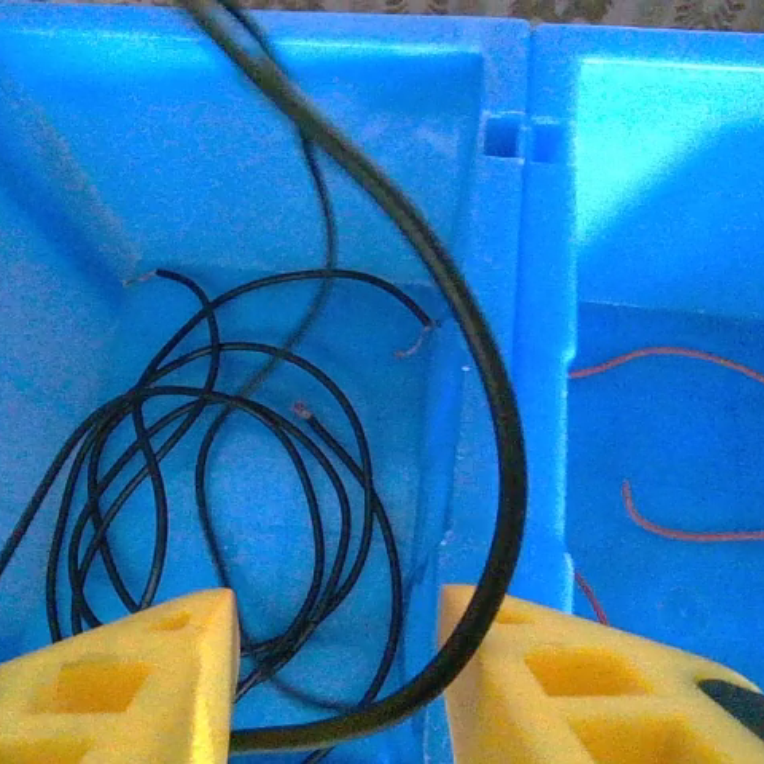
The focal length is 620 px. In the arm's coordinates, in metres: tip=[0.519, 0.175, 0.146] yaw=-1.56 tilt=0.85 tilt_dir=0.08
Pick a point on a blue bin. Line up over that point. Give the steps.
Blue bin: at (519, 319)
Spot straight below the gripper: (365, 636)
Gap right in the image ≈ 0.036 m
Gap up in the image ≈ 0.055 m
Image right, in the arm's axes = (cos(yaw), sin(yaw)) = (cos(-1.56), sin(-1.56)) = (0.011, -1.000)
Image up, in the arm's axes = (-sin(yaw), cos(yaw)) = (1.000, 0.011)
Move = gap right * image right + gap up * image up = 0.036 * (0.011, -1.000) + 0.055 * (1.000, 0.011) = (0.055, -0.035) m
New position = tip + move = (0.519, 0.175) + (0.055, -0.035) = (0.574, 0.140) m
Distance to move = sqrt(0.055^2 + (-0.035)^2) = 0.065 m
Already lined up (within 0.02 m)? 0.065 >= 0.02, so no
